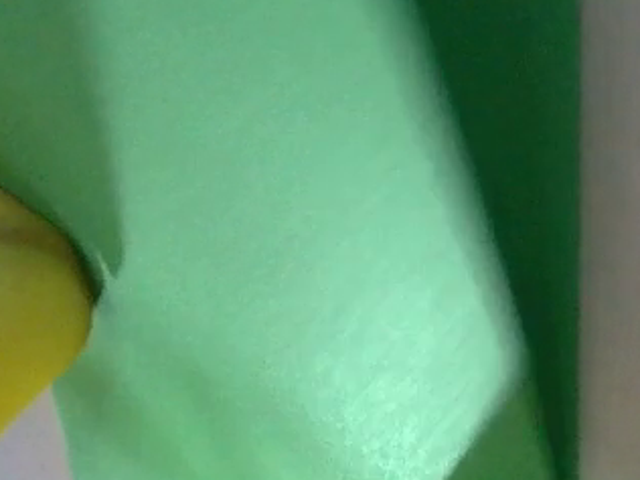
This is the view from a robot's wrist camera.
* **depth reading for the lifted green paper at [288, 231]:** 81 millimeters
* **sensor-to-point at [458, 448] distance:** 75 millimeters
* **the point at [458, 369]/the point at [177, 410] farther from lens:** the point at [177, 410]
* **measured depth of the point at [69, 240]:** 115 millimeters
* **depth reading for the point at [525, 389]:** 66 millimeters
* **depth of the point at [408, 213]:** 69 millimeters
